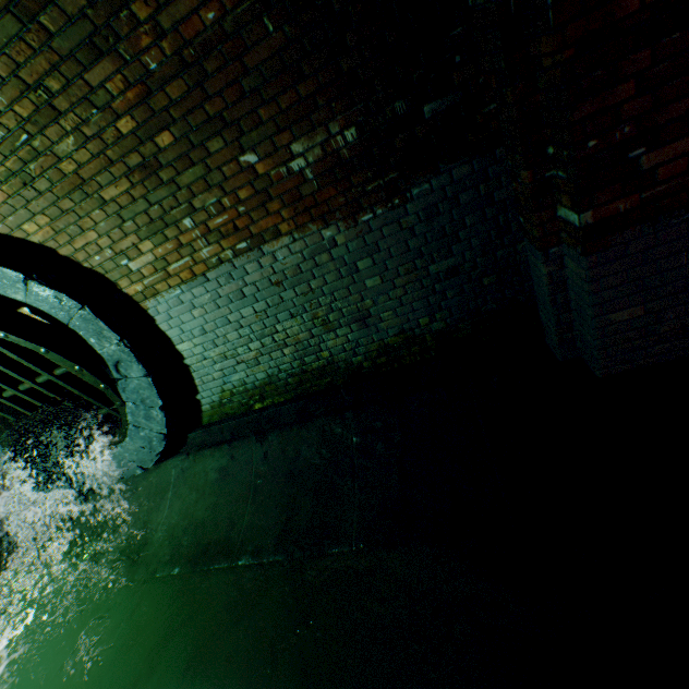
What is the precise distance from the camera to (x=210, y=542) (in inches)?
141

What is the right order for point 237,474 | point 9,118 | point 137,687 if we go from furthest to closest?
point 237,474 > point 137,687 > point 9,118

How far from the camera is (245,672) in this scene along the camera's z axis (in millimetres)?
2600

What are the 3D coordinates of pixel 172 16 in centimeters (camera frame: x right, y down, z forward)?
(-99, -189, 201)

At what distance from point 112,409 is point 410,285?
12.1ft

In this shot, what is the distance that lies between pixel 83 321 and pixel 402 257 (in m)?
3.05

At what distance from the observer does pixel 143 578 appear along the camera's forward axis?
3620mm

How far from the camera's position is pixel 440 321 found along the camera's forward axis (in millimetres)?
3270

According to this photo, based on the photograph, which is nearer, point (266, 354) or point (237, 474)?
point (266, 354)

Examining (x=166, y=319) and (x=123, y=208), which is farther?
(x=166, y=319)

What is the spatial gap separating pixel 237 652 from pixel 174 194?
366 centimetres

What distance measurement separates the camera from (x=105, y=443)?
4.59 meters

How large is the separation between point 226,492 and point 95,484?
2.46 m

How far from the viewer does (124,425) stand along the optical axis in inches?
167

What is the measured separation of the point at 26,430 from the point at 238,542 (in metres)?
3.38

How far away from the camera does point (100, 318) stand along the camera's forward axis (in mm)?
3311

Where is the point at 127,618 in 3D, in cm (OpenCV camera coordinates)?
(-215, 270, 345)

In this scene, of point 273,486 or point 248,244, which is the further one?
point 273,486

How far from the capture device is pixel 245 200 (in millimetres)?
2803

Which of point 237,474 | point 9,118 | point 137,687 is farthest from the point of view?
point 237,474

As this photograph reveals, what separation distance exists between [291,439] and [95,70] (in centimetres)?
341

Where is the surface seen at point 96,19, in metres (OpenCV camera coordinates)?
(-1.40, -1.84, 1.97)

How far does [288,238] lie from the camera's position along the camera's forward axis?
9.73 ft
